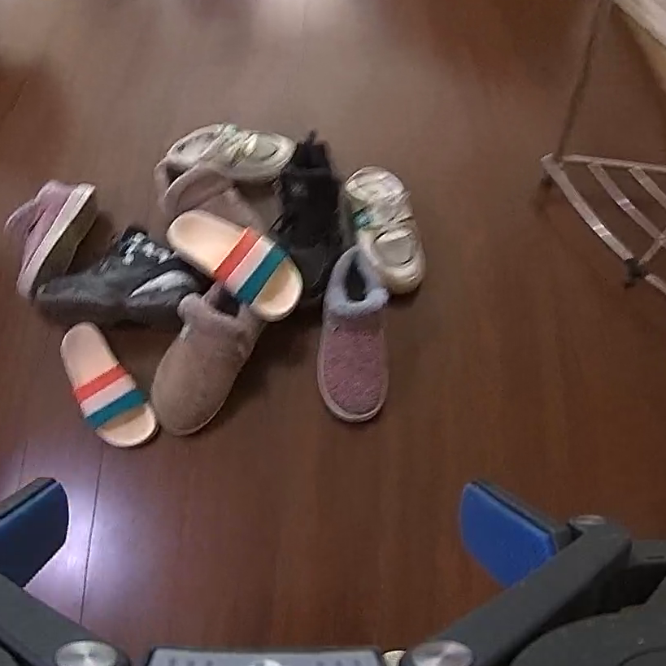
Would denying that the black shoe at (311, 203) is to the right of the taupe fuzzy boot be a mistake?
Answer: Yes
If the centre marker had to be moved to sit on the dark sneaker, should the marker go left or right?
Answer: Left
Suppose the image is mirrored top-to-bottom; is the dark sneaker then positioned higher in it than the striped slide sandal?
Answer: No
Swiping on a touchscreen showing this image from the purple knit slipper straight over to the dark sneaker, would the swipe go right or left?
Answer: Left
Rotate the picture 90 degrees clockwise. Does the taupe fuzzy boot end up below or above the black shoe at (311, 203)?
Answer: Above
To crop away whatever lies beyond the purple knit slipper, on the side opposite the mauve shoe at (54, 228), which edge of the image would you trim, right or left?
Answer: Right
